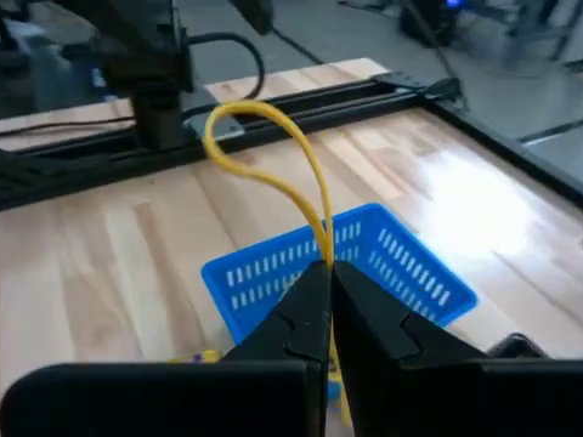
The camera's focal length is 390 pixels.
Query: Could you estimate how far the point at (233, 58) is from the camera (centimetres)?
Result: ~270.4 cm.
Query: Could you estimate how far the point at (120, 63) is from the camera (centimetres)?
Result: ~35.1 cm.
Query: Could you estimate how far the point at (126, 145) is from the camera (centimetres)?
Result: ~44.6 cm.
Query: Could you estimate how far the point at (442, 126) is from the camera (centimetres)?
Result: ~53.0 cm.
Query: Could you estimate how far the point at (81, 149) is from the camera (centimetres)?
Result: ~42.6 cm.
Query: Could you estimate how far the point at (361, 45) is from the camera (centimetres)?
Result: ~304.1 cm.
